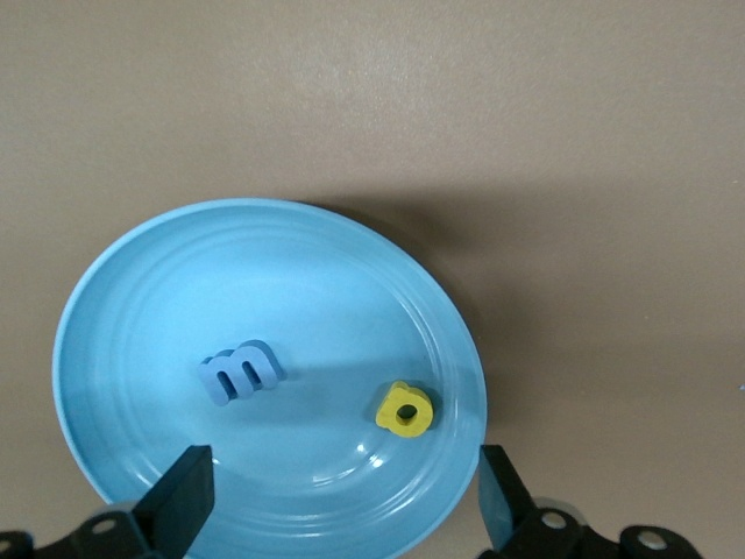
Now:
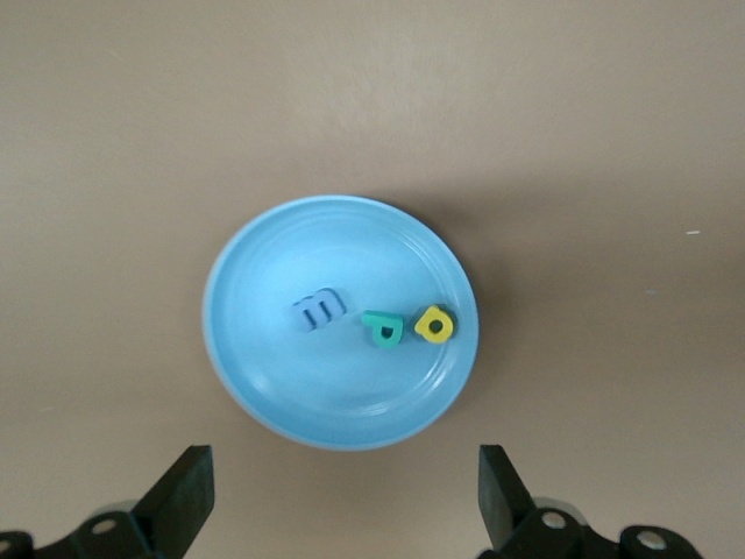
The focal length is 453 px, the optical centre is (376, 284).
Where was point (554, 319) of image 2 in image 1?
[595, 411]
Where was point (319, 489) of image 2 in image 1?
out of view
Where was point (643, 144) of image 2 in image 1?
out of view
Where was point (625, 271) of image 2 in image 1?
[708, 350]
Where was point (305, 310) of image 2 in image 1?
[221, 372]
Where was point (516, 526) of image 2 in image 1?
on the gripper
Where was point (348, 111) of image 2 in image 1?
[307, 66]
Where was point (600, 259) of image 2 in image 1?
[672, 328]
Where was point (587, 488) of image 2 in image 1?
out of view
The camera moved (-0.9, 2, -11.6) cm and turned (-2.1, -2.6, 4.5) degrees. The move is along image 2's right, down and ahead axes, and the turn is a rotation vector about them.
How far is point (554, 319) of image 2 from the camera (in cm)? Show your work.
Same point in image 1: (595, 411)
Lens distortion: small
Without the rotation = (595, 411) rotated by (2.1, 2.6, -4.5) degrees = (628, 378)
Disparity in x = 628 - 554 = 74 px
Pixels from centre = 628 - 376 = 252 px
Depth = (focal length · move right - pixels from centre · move ahead) / disparity = (453 · (-0.9) - 252 · (-11.6)) / 74 = (-407.7 - (-2923.2)) / 74 = 2515.5 / 74 = 34.0 cm
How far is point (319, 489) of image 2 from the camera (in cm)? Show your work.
Same point in image 1: out of view, so can't triangulate
Depth ≈ 40.0 cm
